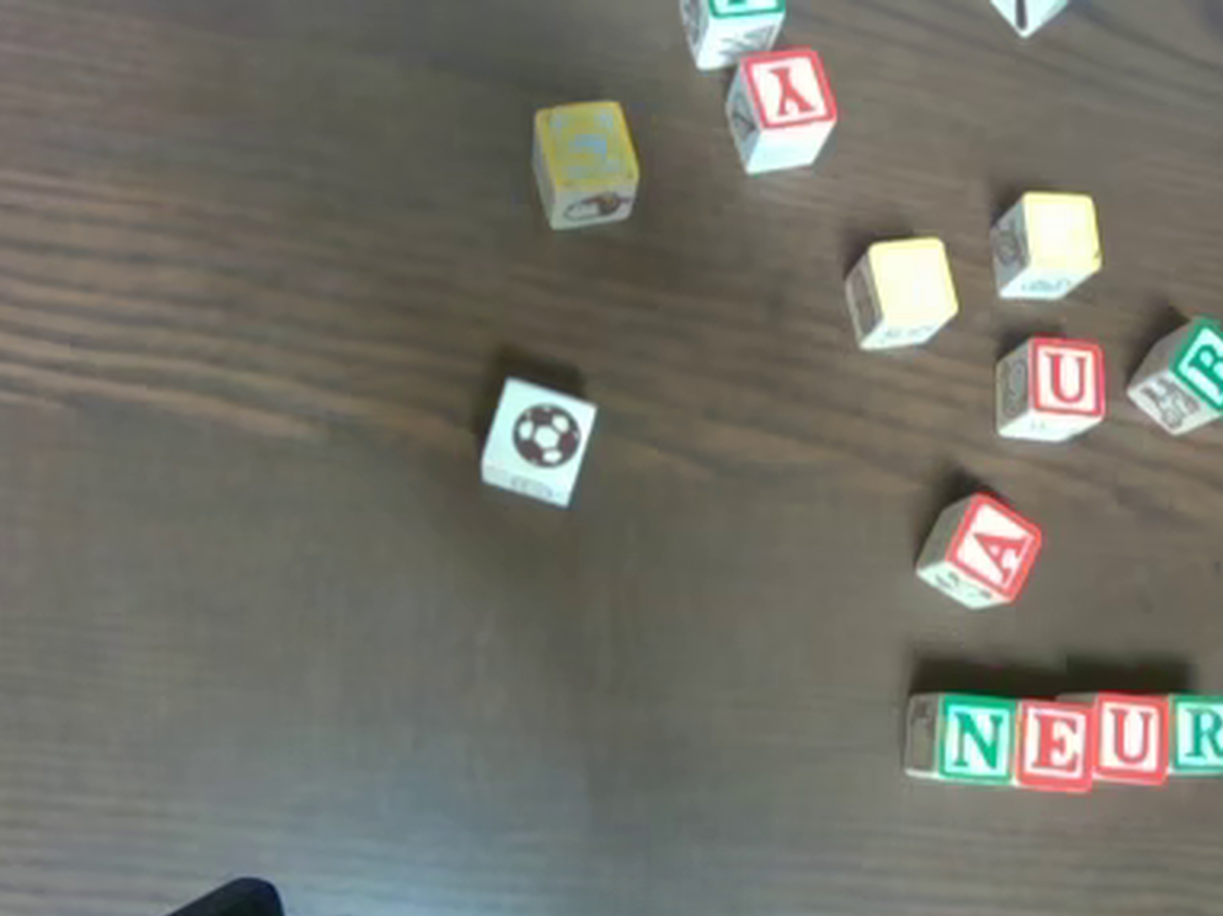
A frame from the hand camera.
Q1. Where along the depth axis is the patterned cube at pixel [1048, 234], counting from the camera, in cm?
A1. about 39.4 centimeters

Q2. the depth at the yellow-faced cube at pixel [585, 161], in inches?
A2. about 13.9 inches

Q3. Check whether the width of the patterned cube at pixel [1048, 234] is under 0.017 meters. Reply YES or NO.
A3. NO

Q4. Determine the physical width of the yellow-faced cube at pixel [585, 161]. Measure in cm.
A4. about 3.4 centimeters

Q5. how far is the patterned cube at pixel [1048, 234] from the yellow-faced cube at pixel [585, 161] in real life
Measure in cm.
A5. about 17.4 centimeters

